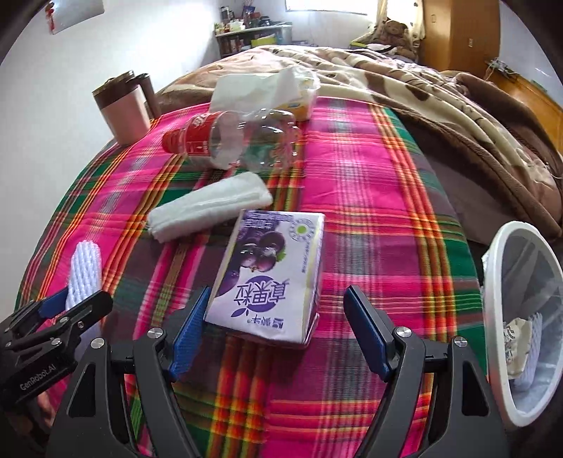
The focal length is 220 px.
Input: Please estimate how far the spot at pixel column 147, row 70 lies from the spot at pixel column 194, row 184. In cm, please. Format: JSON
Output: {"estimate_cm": 156.7}
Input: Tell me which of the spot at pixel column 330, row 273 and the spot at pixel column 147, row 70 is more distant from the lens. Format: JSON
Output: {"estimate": "spot at pixel column 147, row 70"}
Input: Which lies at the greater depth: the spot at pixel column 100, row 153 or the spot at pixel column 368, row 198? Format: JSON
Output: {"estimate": "spot at pixel column 100, row 153"}
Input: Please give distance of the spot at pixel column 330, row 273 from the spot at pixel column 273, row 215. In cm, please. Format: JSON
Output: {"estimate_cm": 5.5}
